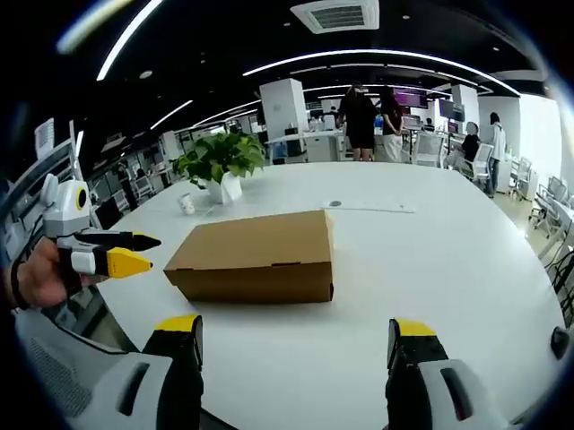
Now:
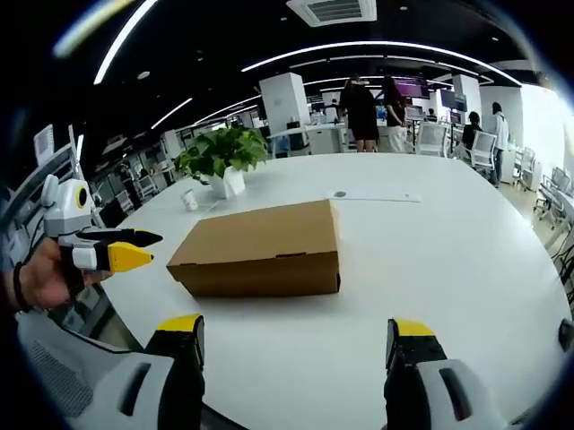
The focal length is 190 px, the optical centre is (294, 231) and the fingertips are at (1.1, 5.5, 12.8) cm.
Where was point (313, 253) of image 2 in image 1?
[308, 263]
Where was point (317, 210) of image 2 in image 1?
[313, 219]
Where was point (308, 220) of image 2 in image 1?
[304, 230]
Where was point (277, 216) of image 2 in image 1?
[273, 224]
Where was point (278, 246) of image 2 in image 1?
[274, 254]
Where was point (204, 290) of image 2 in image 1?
[201, 295]
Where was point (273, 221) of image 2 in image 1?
[270, 230]
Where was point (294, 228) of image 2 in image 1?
[290, 238]
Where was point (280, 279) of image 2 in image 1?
[275, 287]
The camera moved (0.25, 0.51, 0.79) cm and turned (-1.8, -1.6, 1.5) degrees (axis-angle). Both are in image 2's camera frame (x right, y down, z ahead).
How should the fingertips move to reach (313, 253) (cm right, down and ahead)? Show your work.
In image 1: (308, 263)
Lens distortion: small
With the camera's turn undone = (308, 263) rotated by (1.8, 1.6, -1.5) degrees = (314, 257)
Parallax in y = 257 - 253 = 4 px, too small to triangulate
Estimated depth ~ 23.8 cm
Right of the camera = (x - centre x) * depth / focal length = (313 - 294) * 23.8 / 190 = 2.4 cm
Down from the camera = (y - centre y) * depth / focal length = (253 - 231) * 23.8 / 190 = 2.8 cm
From the fingertips = (right, down, depth) - fingertips = (2.4, 2.8, 23.8) - (1.1, 5.5, 12.8) = (1.3, -2.7, 11.0) cm
Is that point where the fingertips would close? no
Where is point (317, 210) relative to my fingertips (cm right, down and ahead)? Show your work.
In image 1: (313, 219)
Lens distortion: small
With the camera's turn undone = (313, 219) rotated by (1.8, 1.6, -1.5) degrees = (318, 212)
Parallax in y = 212 - 210 = 2 px, too small to triangulate
Estimated depth ~ 32.9 cm
Right of the camera = (x - centre x) * depth / focal length = (317 - 294) * 32.9 / 190 = 4.0 cm
Down from the camera = (y - centre y) * depth / focal length = (210 - 231) * 32.9 / 190 = -3.6 cm
From the fingertips = (right, down, depth) - fingertips = (4.0, -3.6, 32.9) - (1.1, 5.5, 12.8) = (2.9, -9.1, 20.1) cm
Is that point where the fingertips would close? no
